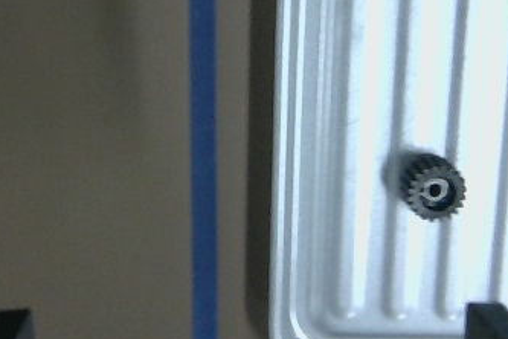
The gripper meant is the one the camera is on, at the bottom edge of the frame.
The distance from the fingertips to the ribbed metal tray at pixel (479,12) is 15cm.
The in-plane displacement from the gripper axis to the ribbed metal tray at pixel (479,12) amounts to 9cm right and 7cm up.
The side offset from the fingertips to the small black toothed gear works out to 7cm right.
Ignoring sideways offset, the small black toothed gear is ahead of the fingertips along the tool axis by 9cm.
